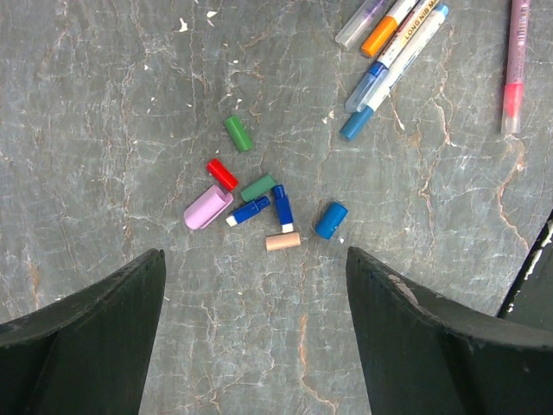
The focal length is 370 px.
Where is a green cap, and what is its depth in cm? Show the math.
Location: (236, 130)
Endpoints: (229, 117), (247, 150)
Size in pixels = √((247 - 229)² + (150 - 117)²) = 38 px
Real size ≈ 3.1 cm
Distance = focal length · real size / size in pixels = 370 · 3.1 / 38 = 30.2 cm
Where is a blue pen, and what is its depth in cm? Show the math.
Location: (257, 205)
Endpoints: (227, 222), (268, 200)
Size in pixels = √((268 - 227)² + (222 - 200)²) = 47 px
Real size ≈ 4.1 cm
Distance = focal length · real size / size in pixels = 370 · 4.1 / 47 = 32.3 cm
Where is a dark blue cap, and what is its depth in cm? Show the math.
Location: (356, 123)
Endpoints: (345, 137), (368, 107)
Size in pixels = √((368 - 345)² + (137 - 107)²) = 38 px
Real size ≈ 3.0 cm
Distance = focal length · real size / size in pixels = 370 · 3.0 / 38 = 29.2 cm
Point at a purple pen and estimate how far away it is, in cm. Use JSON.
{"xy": [518, 36], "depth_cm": 28.6}
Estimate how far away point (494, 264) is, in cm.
33.3
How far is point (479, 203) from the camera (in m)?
0.323
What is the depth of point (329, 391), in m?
0.370
